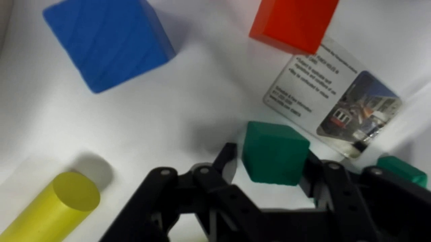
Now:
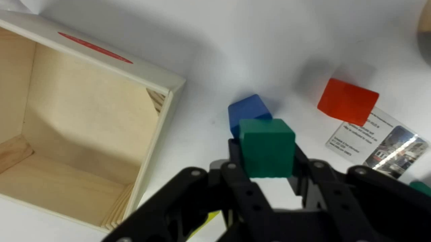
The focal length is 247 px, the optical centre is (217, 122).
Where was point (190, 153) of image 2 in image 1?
[47, 111]
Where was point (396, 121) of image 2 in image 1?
[358, 63]
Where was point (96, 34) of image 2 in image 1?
out of view
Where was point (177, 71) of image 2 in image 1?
out of view
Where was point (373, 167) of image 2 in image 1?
[331, 135]
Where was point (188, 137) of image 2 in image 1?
[40, 83]
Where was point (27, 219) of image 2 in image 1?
out of view
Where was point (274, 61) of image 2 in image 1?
out of view
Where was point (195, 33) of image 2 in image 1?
out of view
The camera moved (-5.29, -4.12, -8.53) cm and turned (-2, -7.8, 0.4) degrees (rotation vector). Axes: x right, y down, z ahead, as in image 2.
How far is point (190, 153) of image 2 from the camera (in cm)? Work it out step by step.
Match in image 1: (47, 111)
Lens distortion: small
With the camera's turn undone = (47, 111) rotated by (2, 7.8, -0.4) degrees = (92, 105)
Parallax in x = 92 - 190 = -98 px
Pixels from centre = 92 - 217 = -125 px
Depth = (focal length · move right - pixels from centre · move ahead) / parallax = (247 · (-5.29) - (-125) · (-8.53)) / (-98) = (-1306.63 - 1066.25) / (-98) = -2372.88 / (-98) = 24.2 cm
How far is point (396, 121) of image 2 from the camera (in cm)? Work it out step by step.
Match in image 1: (358, 63)
Lens distortion: small
With the camera's turn undone = (358, 63) rotated by (2, 7.8, -0.4) degrees = (408, 46)
Parallax in y = 46 - 121 = -75 px
Pixels from centre = 46 - 122 = -76 px
Depth = (focal length · move down - pixels from centre · move ahead) / parallax = (247 · (-4.12) - (-76) · (-8.53)) / (-75) = (-1017.64 - 648.28) / (-75) = -1665.92 / (-75) = 22.2 cm
